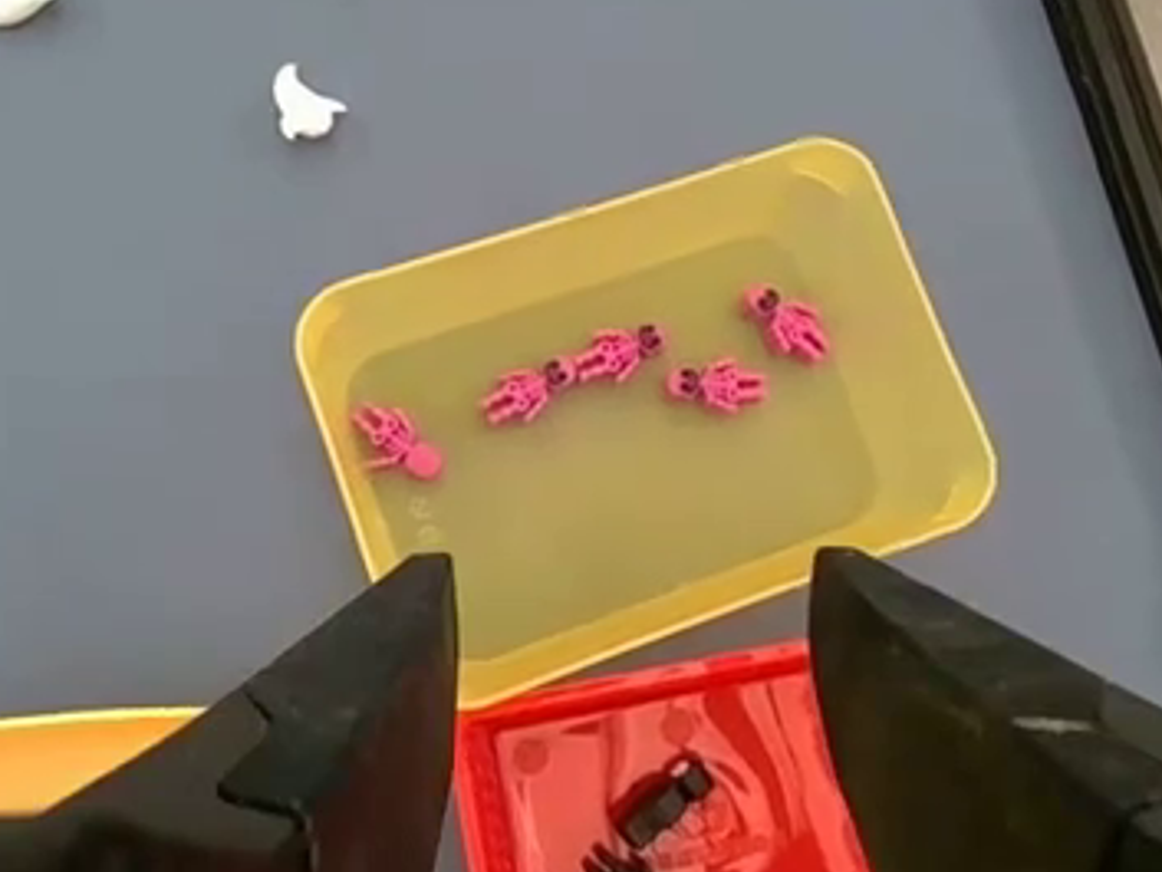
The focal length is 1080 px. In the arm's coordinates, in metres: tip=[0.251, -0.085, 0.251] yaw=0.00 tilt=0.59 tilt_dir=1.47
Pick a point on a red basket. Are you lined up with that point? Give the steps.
Red basket: pixel (699, 840)
Spot straight below the gripper: (509, 667)
Error right in the picture ≈ 0.064 m
Error up in the picture ≈ -0.056 m
Picture right, in the arm's axes = (cos(yaw), sin(yaw)) = (cos(0.00), sin(0.00)) = (1.000, 0.000)
Picture up, in the arm's axes = (-sin(yaw), cos(yaw)) = (0.000, 1.000)
Move = error right × picture right + error up × picture up = 0.064 × (1.000, 0.000) + (-0.056) × (0.000, 1.000) = (0.064, -0.056) m
Goal = tip + move = (0.251, -0.085) + (0.064, -0.056) = (0.315, -0.141) m
Length of the move = √(0.064² + (-0.056)²) = 0.085 m
Lined up (within 0.02 m)? 0.085 ≥ 0.02, so no
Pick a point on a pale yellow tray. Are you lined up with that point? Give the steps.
Pale yellow tray: pixel (650, 422)
Spot straight below the gripper: (509, 667)
Error right in the picture ≈ 0.049 m
Error up in the picture ≈ 0.083 m
Picture right, in the arm's axes = (cos(yaw), sin(yaw)) = (cos(0.00), sin(0.00)) = (1.000, 0.000)
Picture up, in the arm's axes = (-sin(yaw), cos(yaw)) = (0.000, 1.000)
Move = error right × picture right + error up × picture up = 0.049 × (1.000, 0.000) + 0.083 × (0.000, 1.000) = (0.049, 0.083) m
Goal = tip + move = (0.251, -0.085) + (0.049, 0.083) = (0.300, -0.002) m
Length of the move = √(0.049² + 0.083²) = 0.096 m
Lined up (within 0.02 m)? 0.096 ≥ 0.02, so no
